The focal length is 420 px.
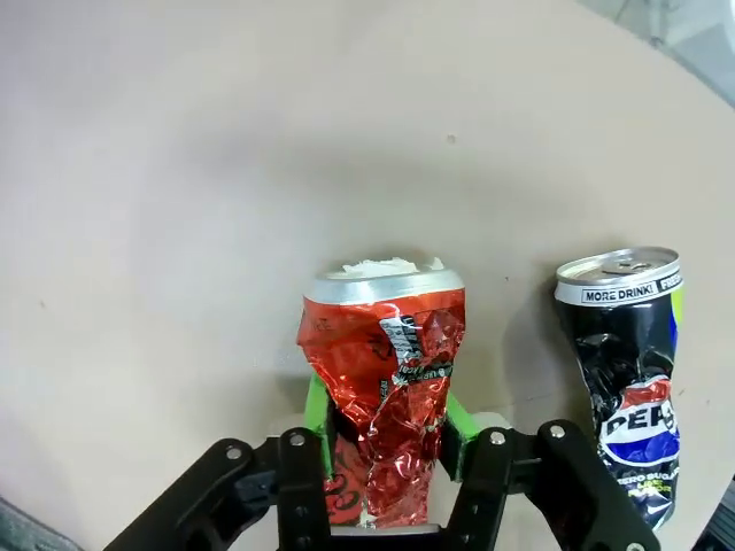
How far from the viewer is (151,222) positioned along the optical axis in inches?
6.08

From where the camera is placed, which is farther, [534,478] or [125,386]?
[125,386]

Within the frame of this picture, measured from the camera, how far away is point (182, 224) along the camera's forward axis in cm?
15.6

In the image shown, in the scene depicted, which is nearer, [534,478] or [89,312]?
[534,478]

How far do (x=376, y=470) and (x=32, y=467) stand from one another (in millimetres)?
203

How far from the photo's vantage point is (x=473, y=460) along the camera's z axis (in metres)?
0.10

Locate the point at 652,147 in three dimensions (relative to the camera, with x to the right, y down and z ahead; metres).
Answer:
(0.143, -0.068, 0.167)

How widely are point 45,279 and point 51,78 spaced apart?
97mm

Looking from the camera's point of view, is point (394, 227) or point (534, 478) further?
point (394, 227)

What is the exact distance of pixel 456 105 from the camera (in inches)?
6.21

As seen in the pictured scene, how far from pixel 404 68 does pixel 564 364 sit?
0.15m

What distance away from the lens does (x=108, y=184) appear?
0.494 feet

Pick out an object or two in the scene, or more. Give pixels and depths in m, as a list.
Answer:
- red can (385,346): 0.117 m

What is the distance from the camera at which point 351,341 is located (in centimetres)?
11.8

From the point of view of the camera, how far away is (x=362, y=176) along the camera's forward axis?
15.9 cm

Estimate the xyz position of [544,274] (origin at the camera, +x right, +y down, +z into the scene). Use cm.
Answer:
(7.7, -0.4, 17.0)

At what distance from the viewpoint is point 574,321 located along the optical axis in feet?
0.46

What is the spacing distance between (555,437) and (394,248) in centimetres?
9.4
